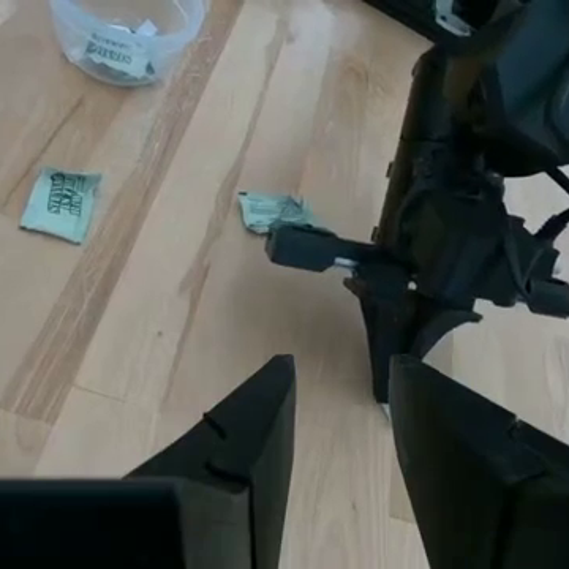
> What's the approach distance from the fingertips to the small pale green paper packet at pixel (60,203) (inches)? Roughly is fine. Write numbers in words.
eight inches
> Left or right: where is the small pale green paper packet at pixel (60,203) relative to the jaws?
left
